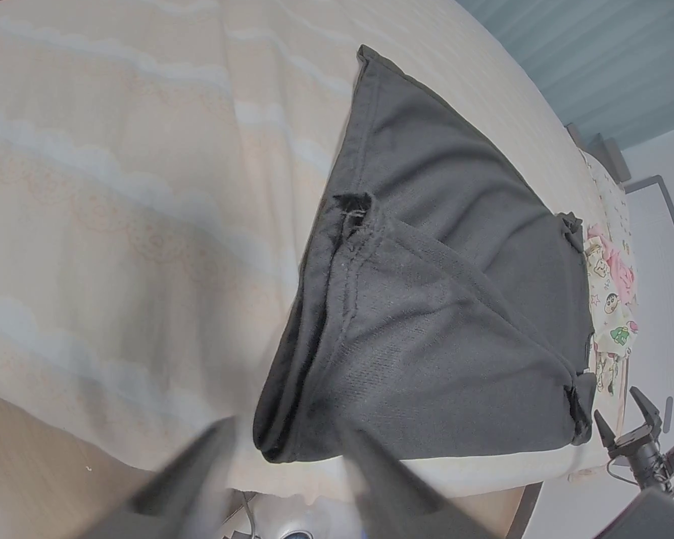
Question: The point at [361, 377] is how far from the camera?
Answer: It's about 13.2 centimeters away.

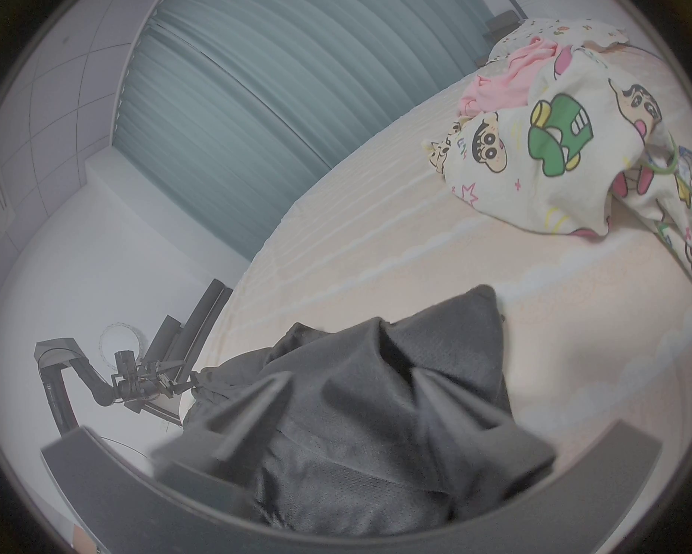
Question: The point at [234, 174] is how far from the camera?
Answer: It's about 156.6 centimeters away.

